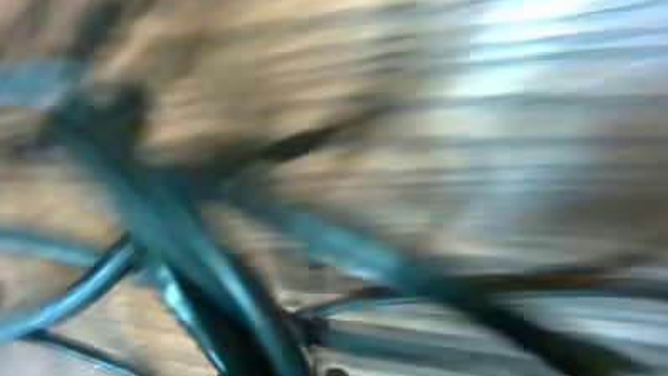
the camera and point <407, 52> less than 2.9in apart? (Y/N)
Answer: N
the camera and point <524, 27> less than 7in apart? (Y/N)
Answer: Y
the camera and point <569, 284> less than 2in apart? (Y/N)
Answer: N
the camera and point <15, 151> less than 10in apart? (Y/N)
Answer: Y
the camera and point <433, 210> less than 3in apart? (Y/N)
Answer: N
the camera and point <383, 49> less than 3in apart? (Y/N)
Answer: N
